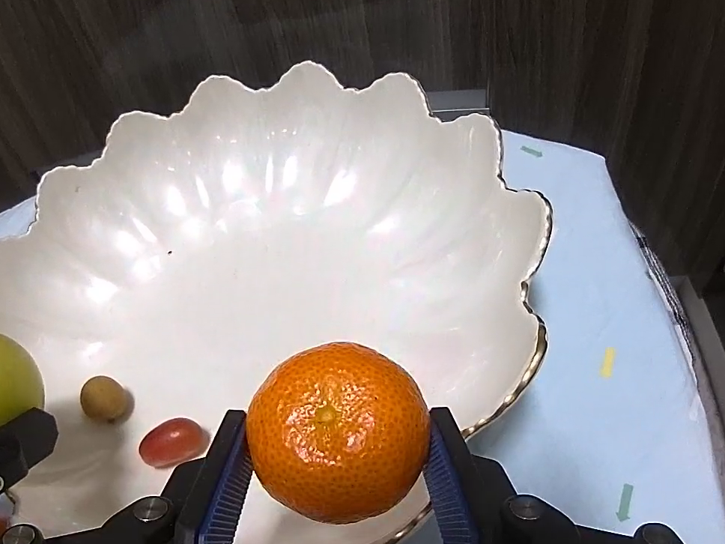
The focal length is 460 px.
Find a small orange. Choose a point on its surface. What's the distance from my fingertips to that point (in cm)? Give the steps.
Where the fingertips would meet: pixel (339, 427), depth ≈ 12.9 cm
Small orange: pixel (339, 420), depth ≈ 9.8 cm
Ahead = object depth - fingertip depth = 9.8 - 12.9 = -3.1 cm
Right of the fingertips ≈ 0.0 cm
Down from the fingertips ≈ -1.1 cm
Straight-line distance = √(ahead² + right² + down²) = √((-3.1)² + 0.0² + (-1.1)²) = 3.3 cm
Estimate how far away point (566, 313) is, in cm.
19.9
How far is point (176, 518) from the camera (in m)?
0.076
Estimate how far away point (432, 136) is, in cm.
22.2
